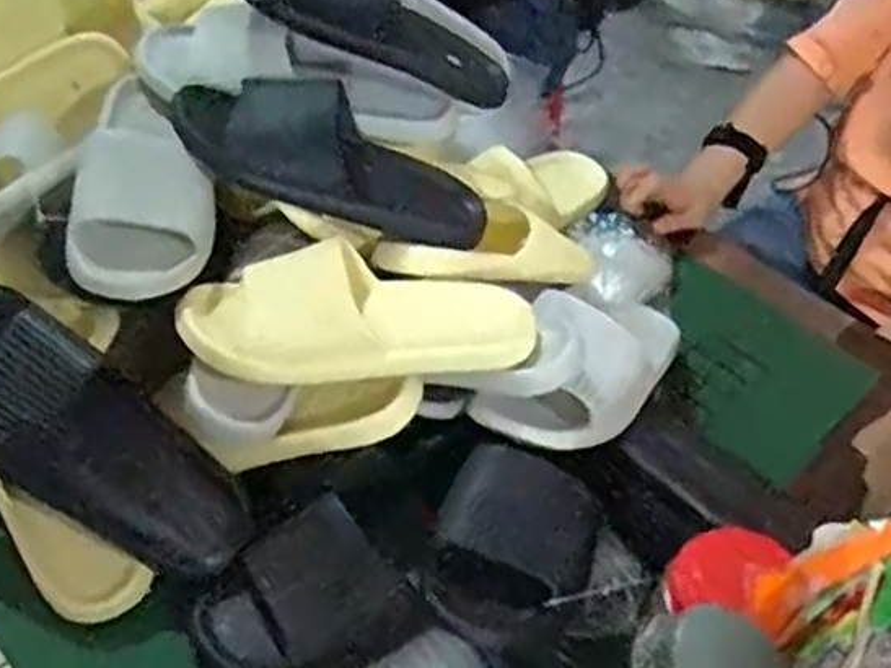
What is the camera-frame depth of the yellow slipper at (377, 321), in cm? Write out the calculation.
Edge pixels: (177, 330), (529, 303)
Actual size across the line of sight ≈ 27.1 cm
Apparent size = √((529 − 177)² + (330 − 303)²) = 353 px
Focal length ≈ 990 px
Depth = focal length × actual size ÷ apparent size = 990 × 27.1 ÷ 353 = 76.0 cm
